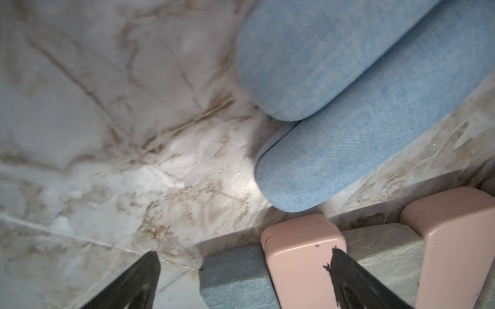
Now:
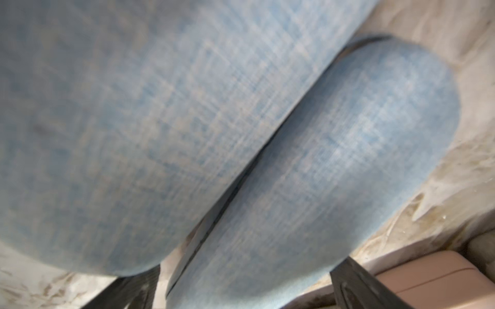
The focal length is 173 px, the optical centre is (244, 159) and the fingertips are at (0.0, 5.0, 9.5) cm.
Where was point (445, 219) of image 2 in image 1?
[473, 154]
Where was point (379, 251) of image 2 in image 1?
[422, 174]
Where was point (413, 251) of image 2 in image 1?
[444, 183]
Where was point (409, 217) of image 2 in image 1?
[452, 144]
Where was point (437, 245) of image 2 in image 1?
[461, 181]
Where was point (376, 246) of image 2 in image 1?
[422, 169]
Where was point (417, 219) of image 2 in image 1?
[456, 148]
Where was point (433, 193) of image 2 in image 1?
[474, 124]
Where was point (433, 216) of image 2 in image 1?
[467, 148]
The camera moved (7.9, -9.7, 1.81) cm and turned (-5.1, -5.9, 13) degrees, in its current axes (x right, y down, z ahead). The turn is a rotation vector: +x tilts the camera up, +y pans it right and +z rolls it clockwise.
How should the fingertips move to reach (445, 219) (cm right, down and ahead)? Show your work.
Same point in image 1: (473, 154)
Lens distortion: small
Corrected for the turn = (473, 154) rotated by (5.1, 5.9, -13) degrees = (526, 73)
Disparity in y = 73 - 219 = -146 px
Pixels from centre = 73 - 159 = -86 px
Depth = (focal length * move down - pixels from centre * move ahead) / disparity = (173 * (-9.7) - (-86) * 1.81) / (-146) = (-1678.1 - (-155.66)) / (-146) = -1522.44 / (-146) = 10.4 cm
Right of the camera: about 12.1 cm
Down from the camera: about 3.4 cm
From the fingertips = (right, down, depth) - fingertips = (12.1, 3.4, 10.4) - (0.0, 5.0, 9.5) = (12.1, -1.6, 0.9) cm
Between the fingers? no
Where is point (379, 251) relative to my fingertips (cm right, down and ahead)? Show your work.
Same point in image 1: (422, 174)
Lens distortion: small
Corrected for the turn = (422, 174) rotated by (5.1, 5.9, -13) degrees = (461, 112)
Disparity in y = 112 - 251 = -139 px
Pixels from centre = 112 - 159 = -47 px
Depth = (focal length * move down - pixels from centre * move ahead) / disparity = (173 * (-9.7) - (-47) * 1.81) / (-139) = (-1678.1 - (-85.07)) / (-139) = -1593.03 / (-139) = 11.5 cm
Right of the camera: about 9.0 cm
Down from the camera: about 5.8 cm
From the fingertips = (right, down, depth) - fingertips = (9.0, 5.8, 11.5) - (0.0, 5.0, 9.5) = (9.0, 0.8, 2.0) cm
Between the fingers? no
